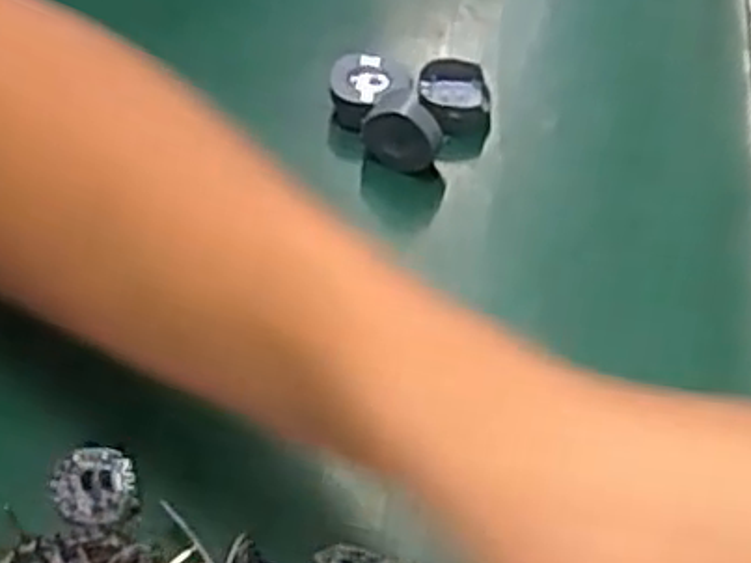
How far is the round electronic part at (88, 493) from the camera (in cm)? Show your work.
Endpoints: (49, 487), (137, 487)
True span ≈ 2.5 cm
Span in pixels = 137 - 49 = 88 px
Focal length ≈ 1080 px
Distance = focal length × true span / span in pixels = 1080 × 2.5 / 88 = 30.7 cm
